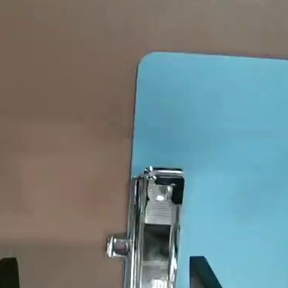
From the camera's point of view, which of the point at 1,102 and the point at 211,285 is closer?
the point at 211,285

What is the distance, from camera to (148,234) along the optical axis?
168 mm

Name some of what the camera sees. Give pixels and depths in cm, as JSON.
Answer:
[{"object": "clip", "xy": [155, 246], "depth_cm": 16.9}]

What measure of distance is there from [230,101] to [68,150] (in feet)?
0.301

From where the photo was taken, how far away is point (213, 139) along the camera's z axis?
17.0cm

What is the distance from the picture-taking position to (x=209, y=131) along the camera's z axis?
0.555ft

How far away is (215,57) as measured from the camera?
0.540 ft

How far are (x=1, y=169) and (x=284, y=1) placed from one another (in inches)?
6.88

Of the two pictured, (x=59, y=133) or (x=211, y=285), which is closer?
(x=211, y=285)

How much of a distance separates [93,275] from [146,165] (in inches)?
2.83

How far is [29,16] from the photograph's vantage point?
0.509 feet

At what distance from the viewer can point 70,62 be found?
159mm

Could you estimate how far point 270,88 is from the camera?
0.554 ft

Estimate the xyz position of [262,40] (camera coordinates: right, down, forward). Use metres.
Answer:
(0.062, -0.054, 0.165)

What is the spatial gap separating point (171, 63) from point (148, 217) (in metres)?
0.083

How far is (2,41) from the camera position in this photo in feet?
0.510

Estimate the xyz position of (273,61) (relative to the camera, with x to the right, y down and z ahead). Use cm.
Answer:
(6.9, -4.4, 16.7)
